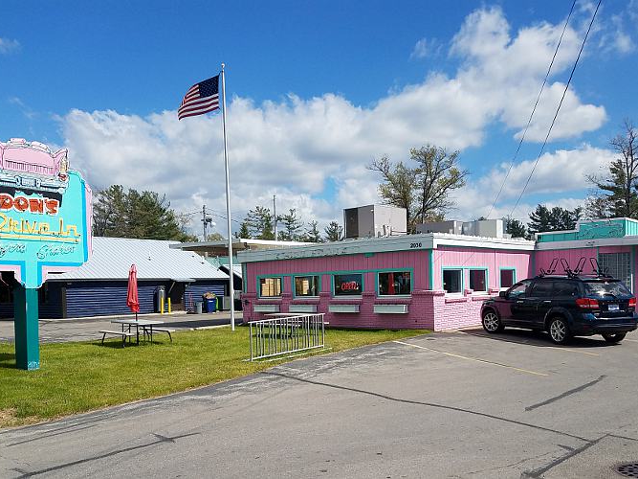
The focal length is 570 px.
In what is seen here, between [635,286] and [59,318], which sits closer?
[635,286]

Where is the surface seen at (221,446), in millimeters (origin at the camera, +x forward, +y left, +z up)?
(6610, 1138, -2416)

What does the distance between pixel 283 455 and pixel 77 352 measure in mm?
11458

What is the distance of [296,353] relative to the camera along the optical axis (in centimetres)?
1390

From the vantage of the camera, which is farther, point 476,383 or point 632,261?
point 632,261

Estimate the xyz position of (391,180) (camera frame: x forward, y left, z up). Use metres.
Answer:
(50.89, -6.55, 5.29)

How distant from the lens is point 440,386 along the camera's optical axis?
9.67 metres

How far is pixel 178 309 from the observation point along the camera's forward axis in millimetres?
40672

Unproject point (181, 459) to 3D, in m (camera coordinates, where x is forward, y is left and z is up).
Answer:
(6.20, 1.50, -2.40)

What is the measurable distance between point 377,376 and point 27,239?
8214 millimetres

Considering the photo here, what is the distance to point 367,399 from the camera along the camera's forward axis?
29.3 ft

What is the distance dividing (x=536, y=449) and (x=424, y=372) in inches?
200

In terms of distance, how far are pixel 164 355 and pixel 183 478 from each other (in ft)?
30.7

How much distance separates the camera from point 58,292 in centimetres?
3500

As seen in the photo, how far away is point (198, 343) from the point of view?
17153 mm

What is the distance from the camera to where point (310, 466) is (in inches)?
227

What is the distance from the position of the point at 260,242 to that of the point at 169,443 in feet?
58.8

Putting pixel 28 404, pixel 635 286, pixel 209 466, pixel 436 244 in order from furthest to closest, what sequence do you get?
pixel 635 286
pixel 436 244
pixel 28 404
pixel 209 466

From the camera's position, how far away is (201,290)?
42099 millimetres

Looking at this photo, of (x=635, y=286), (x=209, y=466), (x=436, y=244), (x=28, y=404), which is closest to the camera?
(x=209, y=466)

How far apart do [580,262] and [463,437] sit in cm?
1740

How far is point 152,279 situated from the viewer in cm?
3856

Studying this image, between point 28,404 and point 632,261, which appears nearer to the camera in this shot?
point 28,404
